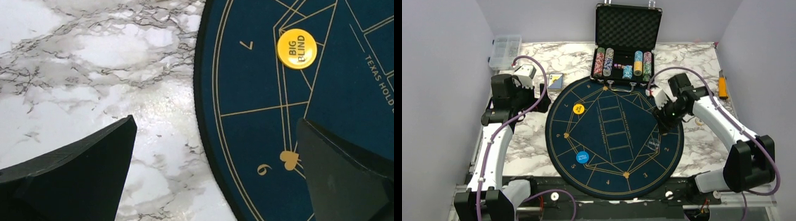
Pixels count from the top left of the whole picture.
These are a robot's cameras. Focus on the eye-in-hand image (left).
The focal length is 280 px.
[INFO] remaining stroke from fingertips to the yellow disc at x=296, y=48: 17.4 centimeters
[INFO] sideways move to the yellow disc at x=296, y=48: 9.1 centimeters to the right
